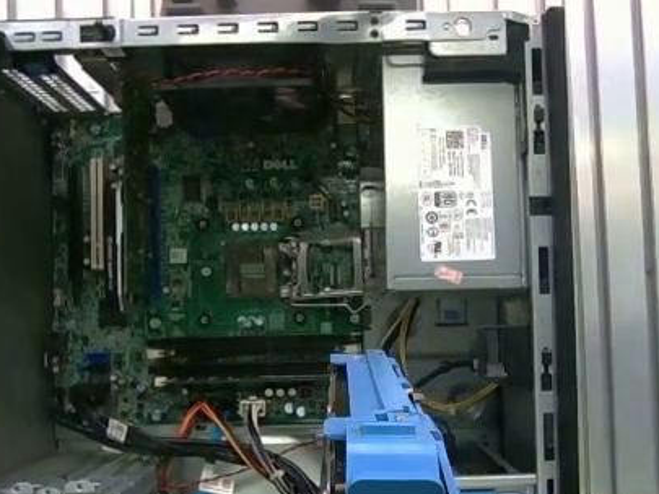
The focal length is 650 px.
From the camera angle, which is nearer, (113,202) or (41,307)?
(113,202)

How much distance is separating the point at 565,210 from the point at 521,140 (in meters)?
0.047

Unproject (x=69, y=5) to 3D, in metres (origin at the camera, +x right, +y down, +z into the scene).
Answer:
(-0.216, -0.200, 0.556)

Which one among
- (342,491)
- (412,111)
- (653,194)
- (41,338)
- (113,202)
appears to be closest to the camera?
(342,491)

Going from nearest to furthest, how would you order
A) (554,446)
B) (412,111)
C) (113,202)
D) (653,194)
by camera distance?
1. (554,446)
2. (412,111)
3. (113,202)
4. (653,194)

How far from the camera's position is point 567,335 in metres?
0.347

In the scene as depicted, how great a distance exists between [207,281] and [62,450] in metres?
0.174

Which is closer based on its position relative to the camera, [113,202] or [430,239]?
[430,239]

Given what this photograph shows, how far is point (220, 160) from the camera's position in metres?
0.518

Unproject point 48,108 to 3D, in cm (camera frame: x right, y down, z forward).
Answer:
(-21.3, -10.5, 50.2)

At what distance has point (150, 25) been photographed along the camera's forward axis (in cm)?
36.7

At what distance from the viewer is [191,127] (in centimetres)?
44.8

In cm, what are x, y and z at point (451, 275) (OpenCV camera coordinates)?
(6.9, 1.6, 36.4)

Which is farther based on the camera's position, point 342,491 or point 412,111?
point 412,111

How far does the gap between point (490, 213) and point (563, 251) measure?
0.148ft

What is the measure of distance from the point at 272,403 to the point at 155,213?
0.562 feet

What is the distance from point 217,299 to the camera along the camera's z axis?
50.4 centimetres

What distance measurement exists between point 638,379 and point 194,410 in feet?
1.163

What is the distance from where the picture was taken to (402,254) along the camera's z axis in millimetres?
366

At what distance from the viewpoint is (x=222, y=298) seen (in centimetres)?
50.4

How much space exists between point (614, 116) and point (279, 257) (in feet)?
0.986

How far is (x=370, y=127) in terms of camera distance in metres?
0.507

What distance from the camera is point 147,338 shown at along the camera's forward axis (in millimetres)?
500
